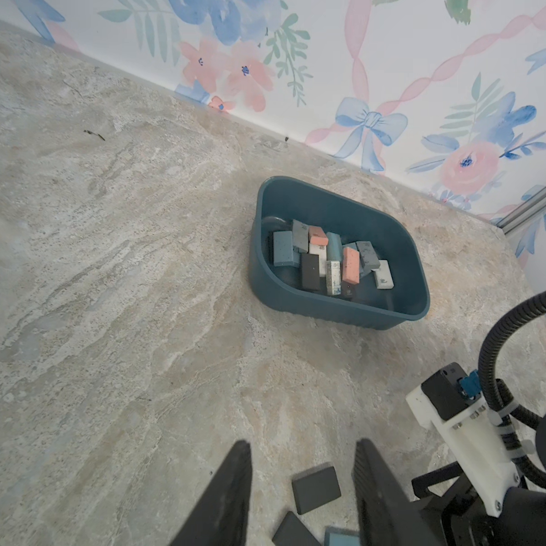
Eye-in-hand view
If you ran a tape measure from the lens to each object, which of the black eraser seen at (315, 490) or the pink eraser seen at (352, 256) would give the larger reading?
The pink eraser

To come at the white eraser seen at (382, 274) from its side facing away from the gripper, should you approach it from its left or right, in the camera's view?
Right

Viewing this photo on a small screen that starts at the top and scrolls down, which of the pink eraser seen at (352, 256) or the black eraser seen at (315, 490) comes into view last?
The black eraser

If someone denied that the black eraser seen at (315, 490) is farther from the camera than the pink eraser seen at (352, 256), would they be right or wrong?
Right

